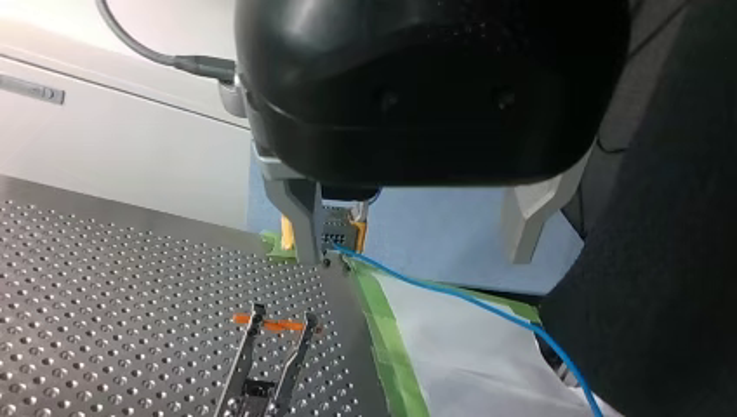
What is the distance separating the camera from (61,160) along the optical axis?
1.037 metres

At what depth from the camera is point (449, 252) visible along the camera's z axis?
0.889 meters

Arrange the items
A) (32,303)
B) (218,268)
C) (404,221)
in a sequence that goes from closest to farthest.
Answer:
(32,303)
(218,268)
(404,221)

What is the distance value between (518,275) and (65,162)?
0.889 metres

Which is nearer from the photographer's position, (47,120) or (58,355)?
(58,355)

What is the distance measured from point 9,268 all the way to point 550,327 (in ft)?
2.286

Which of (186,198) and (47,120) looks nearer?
(47,120)

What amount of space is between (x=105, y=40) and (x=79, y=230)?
76.8 centimetres

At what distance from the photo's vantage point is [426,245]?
2.895 feet

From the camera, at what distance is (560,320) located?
797 millimetres

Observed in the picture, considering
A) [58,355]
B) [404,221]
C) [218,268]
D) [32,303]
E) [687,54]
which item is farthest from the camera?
[404,221]

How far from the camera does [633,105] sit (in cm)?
101.7

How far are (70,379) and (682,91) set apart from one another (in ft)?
2.500

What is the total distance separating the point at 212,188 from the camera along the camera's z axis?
1.138 metres

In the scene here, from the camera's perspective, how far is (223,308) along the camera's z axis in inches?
20.59

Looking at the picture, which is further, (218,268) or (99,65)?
(99,65)

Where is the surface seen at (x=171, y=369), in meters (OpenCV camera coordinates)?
(-0.161, 0.115, 0.421)

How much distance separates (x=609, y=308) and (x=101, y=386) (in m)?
0.614

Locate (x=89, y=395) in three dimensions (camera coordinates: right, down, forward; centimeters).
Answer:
(-19.8, 11.9, 36.9)

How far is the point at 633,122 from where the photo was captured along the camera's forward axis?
1.005 m

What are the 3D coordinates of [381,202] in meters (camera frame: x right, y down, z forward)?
(0.013, -0.041, 0.941)

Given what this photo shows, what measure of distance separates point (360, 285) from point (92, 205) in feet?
1.093

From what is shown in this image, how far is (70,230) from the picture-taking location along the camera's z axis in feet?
1.810
